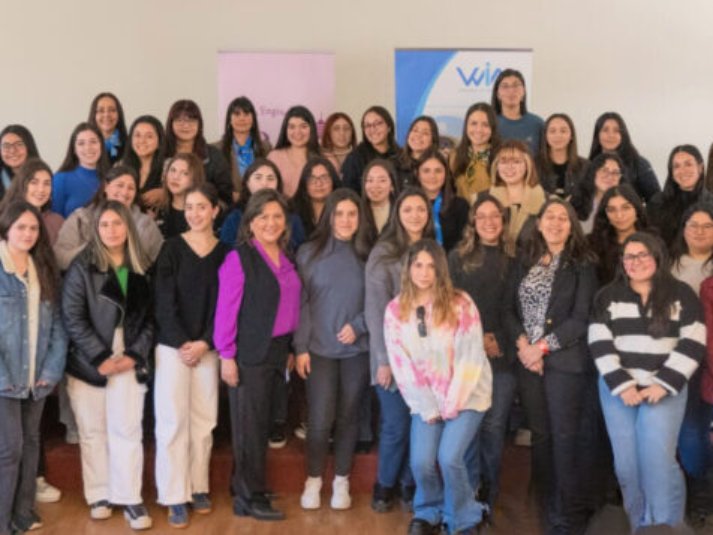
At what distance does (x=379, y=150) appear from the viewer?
5292mm

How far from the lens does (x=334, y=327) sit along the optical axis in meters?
4.23

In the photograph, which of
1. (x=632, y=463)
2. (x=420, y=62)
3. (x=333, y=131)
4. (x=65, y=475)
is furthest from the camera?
(x=420, y=62)

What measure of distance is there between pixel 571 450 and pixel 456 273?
0.89m

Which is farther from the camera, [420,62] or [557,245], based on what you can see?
[420,62]

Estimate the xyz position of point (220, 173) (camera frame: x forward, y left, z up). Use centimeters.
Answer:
(518, 74, 52)

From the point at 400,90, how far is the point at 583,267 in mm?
3099

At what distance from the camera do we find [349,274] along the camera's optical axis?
4243 millimetres

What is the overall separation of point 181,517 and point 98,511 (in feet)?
1.29

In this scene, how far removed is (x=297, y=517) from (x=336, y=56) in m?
3.99

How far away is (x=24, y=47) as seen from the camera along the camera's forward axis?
712 cm

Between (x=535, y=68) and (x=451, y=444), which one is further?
(x=535, y=68)

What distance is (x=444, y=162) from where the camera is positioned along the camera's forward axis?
476 cm

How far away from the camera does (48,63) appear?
713 centimetres

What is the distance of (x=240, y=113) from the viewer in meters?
5.47

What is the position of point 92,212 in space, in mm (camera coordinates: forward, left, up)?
(4375, 1220, 256)

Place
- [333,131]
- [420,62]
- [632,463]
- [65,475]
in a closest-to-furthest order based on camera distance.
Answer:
[632,463], [65,475], [333,131], [420,62]

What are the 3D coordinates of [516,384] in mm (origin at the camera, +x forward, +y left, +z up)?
(4095, -694, -508)

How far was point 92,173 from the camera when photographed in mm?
4897

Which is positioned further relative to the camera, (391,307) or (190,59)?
(190,59)

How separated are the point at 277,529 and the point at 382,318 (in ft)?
3.43

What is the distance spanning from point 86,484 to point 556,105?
4676mm

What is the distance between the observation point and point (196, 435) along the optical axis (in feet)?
14.0
